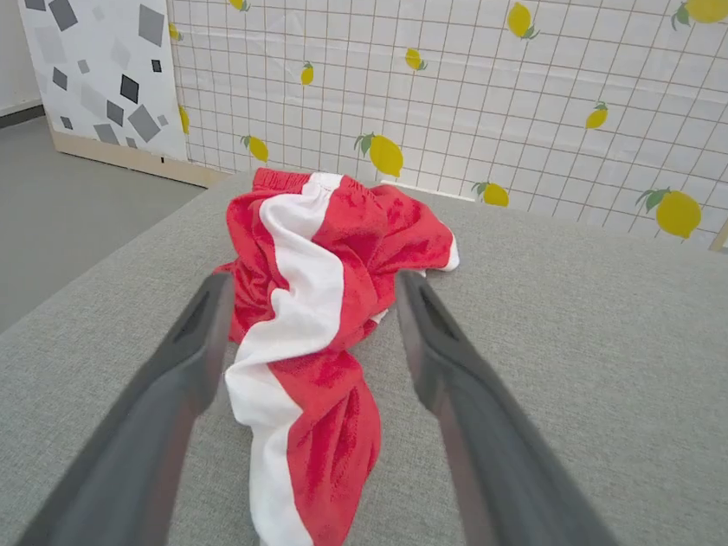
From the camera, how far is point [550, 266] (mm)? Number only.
385
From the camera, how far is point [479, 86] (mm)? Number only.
871
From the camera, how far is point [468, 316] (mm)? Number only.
319
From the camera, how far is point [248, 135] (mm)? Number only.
1063
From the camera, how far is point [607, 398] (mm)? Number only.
273
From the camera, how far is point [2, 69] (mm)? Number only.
1353
